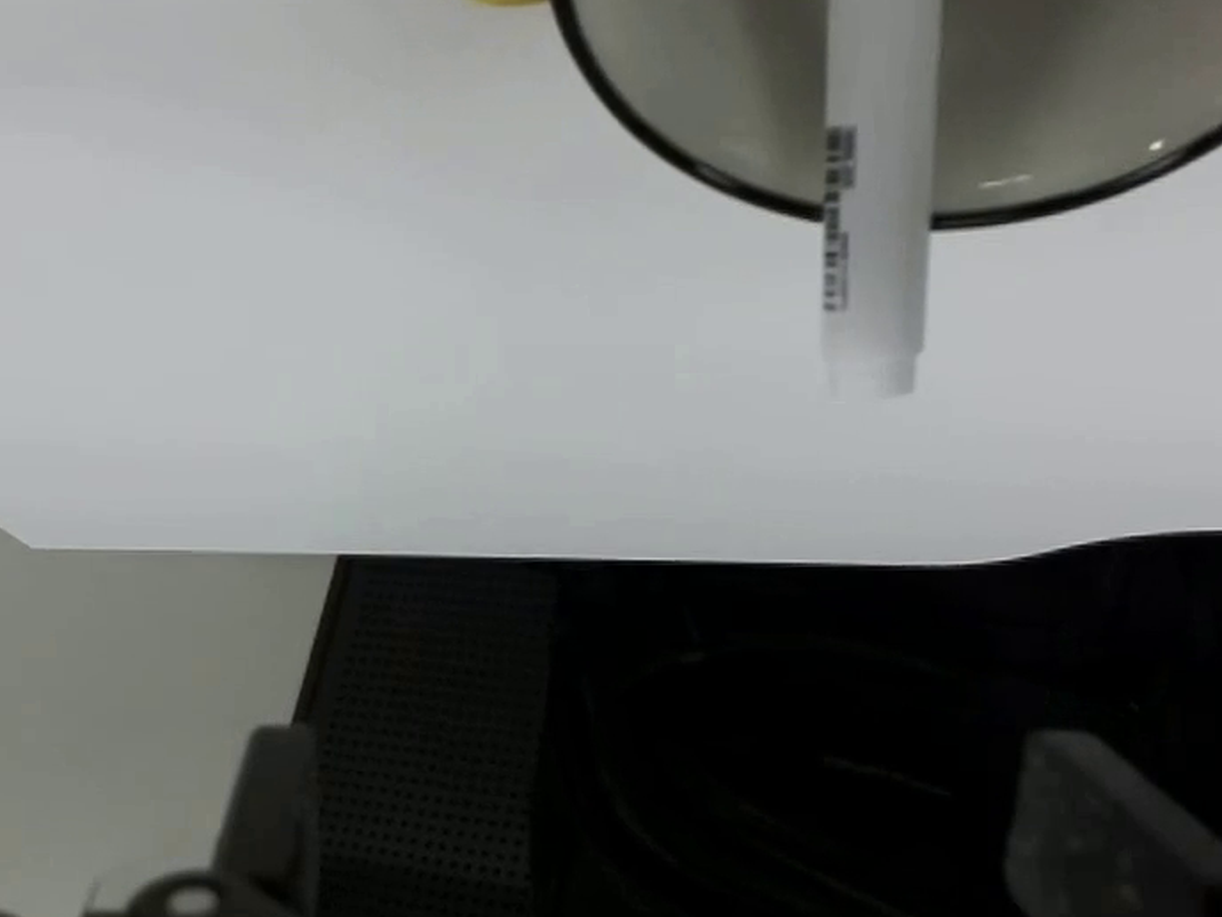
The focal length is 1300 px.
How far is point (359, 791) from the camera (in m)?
0.881
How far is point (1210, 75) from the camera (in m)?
0.169
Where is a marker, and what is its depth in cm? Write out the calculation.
Location: (881, 105)
Opposite edges: (827, 184), (932, 189)
Apparent size = sqrt((932 - 827)^2 + (189 - 184)^2) = 105 px
Actual size: about 1.4 cm
Distance from the camera = focal length * actual size / apparent size = 1300 * 1.4 / 105 = 17.3 cm
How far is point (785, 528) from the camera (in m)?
0.486
